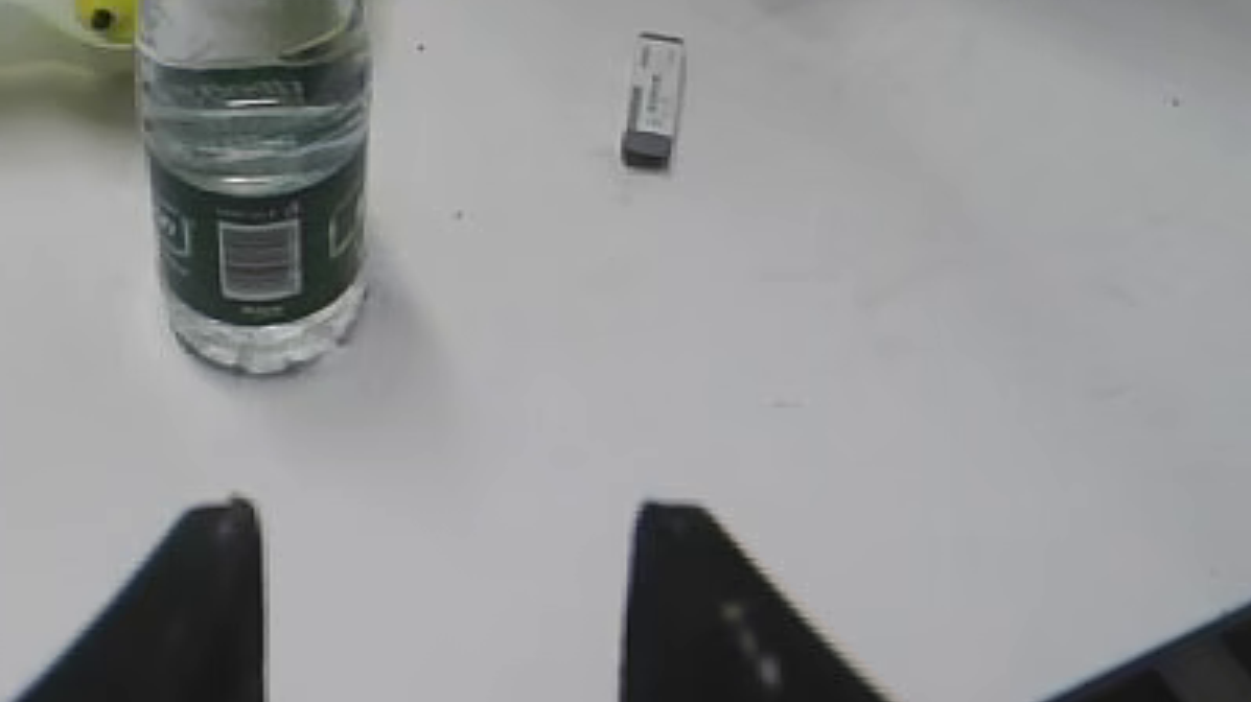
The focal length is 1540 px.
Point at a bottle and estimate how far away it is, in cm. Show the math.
Location: (252, 23)
Edge pixels: (139, 67), (368, 67)
Span in the image = 368 - 139 = 229 px
Real span ≈ 5.4 cm
Depth = focal length × real span / span in the image = 1540 × 5.4 / 229 = 36.3 cm
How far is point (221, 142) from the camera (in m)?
0.365
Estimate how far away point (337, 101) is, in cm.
36.9
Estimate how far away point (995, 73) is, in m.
0.530
